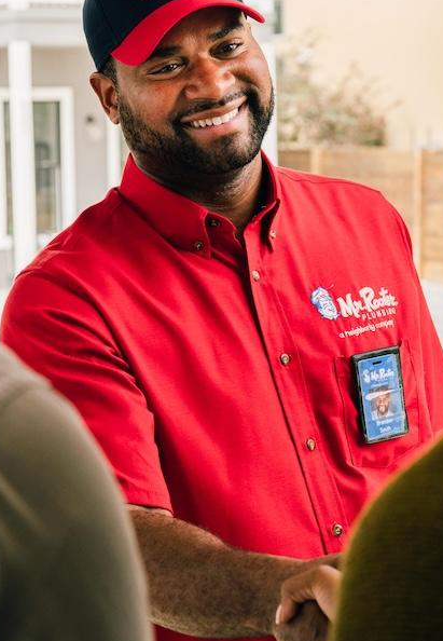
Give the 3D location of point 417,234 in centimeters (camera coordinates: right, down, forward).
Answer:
(199, -87, 1682)

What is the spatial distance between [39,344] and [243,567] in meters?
0.41

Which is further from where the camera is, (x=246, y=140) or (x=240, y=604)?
(x=246, y=140)

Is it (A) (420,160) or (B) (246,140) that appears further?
(A) (420,160)

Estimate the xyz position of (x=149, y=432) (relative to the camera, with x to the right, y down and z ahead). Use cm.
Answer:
(-9, 14, 211)

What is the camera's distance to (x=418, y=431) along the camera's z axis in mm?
2341

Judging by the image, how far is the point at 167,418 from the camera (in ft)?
7.02

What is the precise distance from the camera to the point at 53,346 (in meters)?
2.17

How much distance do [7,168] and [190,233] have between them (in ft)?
49.2

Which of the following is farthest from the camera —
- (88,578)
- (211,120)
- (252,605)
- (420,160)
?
(420,160)

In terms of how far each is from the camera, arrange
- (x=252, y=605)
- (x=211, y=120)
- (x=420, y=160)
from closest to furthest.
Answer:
(x=252, y=605), (x=211, y=120), (x=420, y=160)

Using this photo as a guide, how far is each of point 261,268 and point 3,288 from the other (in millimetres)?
14791

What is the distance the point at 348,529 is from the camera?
219 centimetres

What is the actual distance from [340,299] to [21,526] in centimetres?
142

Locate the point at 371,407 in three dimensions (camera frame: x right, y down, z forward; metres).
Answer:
(0.21, 0.12, 2.27)

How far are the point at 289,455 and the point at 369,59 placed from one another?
825 inches

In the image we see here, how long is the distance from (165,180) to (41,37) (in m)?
13.5

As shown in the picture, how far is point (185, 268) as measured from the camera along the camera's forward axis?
2277 millimetres

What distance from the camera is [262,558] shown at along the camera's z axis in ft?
6.59

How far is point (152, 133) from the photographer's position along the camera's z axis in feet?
7.81

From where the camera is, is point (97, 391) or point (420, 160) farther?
point (420, 160)

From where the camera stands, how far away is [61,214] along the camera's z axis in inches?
670

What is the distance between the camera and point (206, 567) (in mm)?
2010
